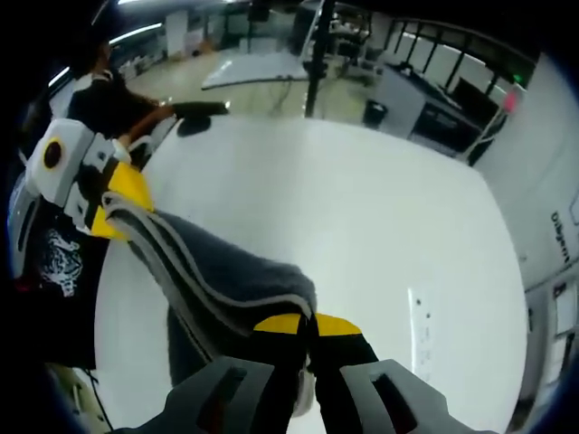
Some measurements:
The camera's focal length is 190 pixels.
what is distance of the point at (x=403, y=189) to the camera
15.5 in
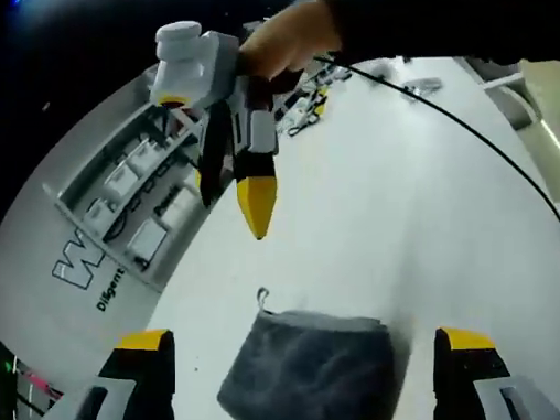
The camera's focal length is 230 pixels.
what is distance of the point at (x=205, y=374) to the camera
14.3 in
